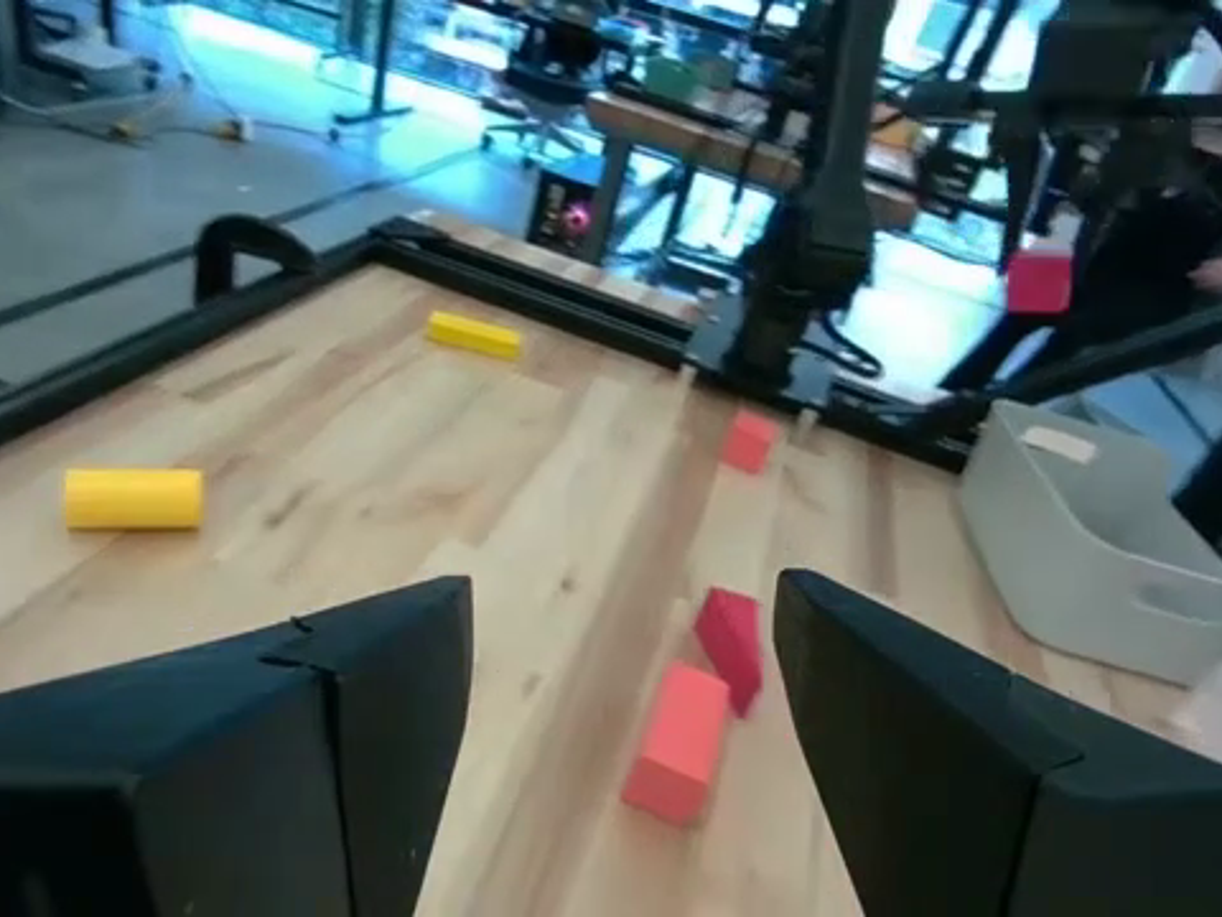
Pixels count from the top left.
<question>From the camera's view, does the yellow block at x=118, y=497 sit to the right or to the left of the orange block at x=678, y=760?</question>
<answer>left</answer>
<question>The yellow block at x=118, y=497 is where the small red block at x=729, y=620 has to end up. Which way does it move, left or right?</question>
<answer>left</answer>
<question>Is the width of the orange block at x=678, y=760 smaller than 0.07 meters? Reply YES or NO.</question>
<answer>YES</answer>
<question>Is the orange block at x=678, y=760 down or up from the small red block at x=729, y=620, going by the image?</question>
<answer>down</answer>
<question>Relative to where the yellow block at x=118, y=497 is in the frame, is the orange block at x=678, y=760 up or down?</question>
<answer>down</answer>
